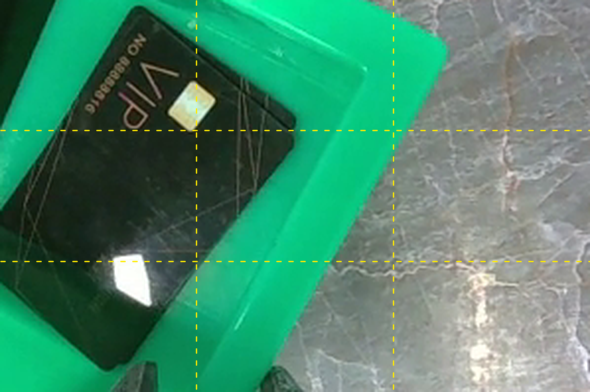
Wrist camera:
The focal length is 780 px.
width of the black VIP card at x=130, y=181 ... 0.051 m
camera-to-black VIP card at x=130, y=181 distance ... 0.203 m
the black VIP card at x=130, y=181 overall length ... 0.083 m
